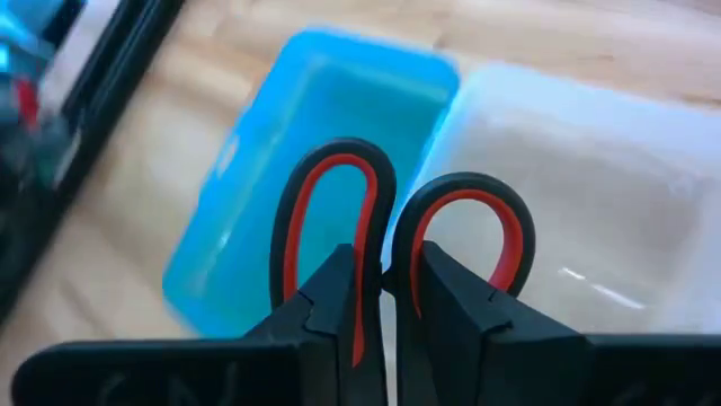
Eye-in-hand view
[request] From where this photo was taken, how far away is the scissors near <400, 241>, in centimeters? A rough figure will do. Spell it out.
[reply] ten centimetres
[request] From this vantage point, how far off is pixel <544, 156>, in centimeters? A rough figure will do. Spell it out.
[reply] twenty-one centimetres
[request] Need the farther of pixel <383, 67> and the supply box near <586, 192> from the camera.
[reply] pixel <383, 67>
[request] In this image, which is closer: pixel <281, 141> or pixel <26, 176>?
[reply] pixel <281, 141>
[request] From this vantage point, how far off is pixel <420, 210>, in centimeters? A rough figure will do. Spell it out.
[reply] ten centimetres
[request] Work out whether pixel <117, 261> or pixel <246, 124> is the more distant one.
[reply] pixel <117, 261>
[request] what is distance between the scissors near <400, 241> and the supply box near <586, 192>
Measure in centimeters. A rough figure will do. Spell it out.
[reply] fifteen centimetres
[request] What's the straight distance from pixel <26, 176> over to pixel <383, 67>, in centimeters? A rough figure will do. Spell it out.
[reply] thirty-seven centimetres
